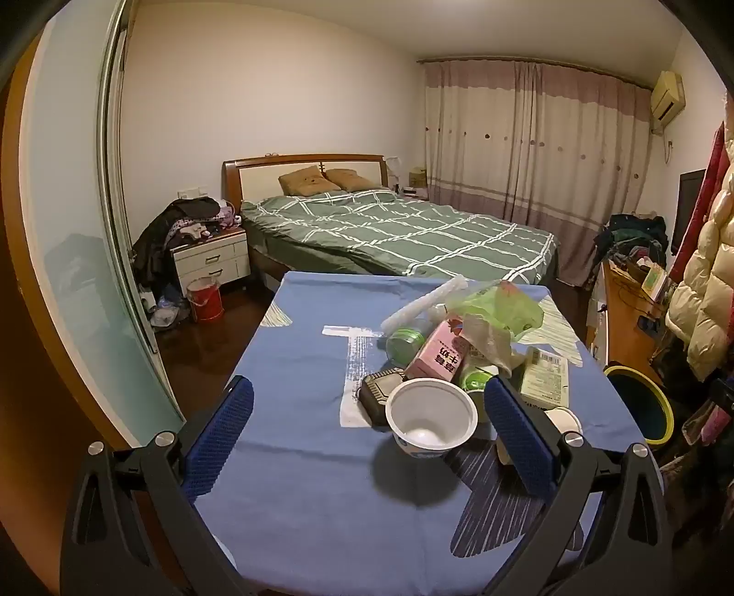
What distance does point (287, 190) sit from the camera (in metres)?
2.25

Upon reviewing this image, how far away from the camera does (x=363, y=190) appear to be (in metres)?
2.54

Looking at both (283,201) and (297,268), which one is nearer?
(297,268)

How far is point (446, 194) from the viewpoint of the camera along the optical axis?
10.729 ft

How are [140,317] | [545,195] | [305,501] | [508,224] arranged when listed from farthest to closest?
[545,195] → [508,224] → [140,317] → [305,501]

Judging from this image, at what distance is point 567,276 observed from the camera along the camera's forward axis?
8.139ft

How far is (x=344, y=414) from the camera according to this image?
317 millimetres

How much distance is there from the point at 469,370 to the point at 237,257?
198.0 cm

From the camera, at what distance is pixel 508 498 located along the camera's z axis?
0.21 meters

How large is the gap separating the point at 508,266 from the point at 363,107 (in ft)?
8.29

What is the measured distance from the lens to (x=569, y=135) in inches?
77.82

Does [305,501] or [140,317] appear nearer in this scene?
[305,501]

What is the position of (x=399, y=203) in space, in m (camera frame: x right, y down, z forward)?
(0.327, -0.892, 2.440)

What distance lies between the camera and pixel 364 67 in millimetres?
2356

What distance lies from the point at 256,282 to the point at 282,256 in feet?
1.82

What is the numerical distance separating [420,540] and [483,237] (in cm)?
177.7

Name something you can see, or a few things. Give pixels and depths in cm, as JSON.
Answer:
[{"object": "blue tablecloth", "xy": [298, 482], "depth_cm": 23.4}, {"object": "white plastic cup", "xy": [431, 419], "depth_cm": 29.4}]

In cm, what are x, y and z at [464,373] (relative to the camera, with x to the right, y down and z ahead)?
(11.9, 8.5, 31.2)
